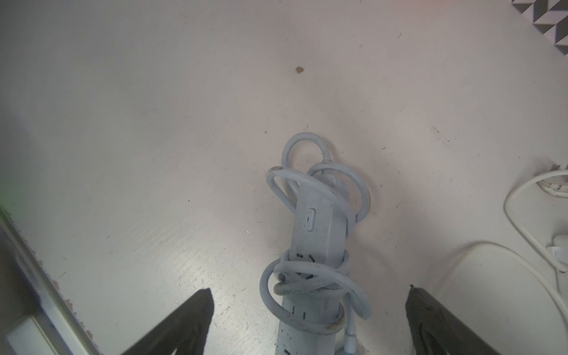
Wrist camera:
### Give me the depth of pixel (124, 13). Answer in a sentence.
The camera is 0.252 metres from pixel (124, 13).

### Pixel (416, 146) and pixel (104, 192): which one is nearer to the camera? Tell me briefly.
Pixel (104, 192), by the look of it.

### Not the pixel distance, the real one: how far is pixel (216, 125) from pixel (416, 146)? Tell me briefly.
About 0.251 metres, straight-line.

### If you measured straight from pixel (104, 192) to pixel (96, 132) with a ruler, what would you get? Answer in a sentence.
I get 0.065 metres.

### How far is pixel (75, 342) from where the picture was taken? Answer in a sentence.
I'd say 0.175 metres.

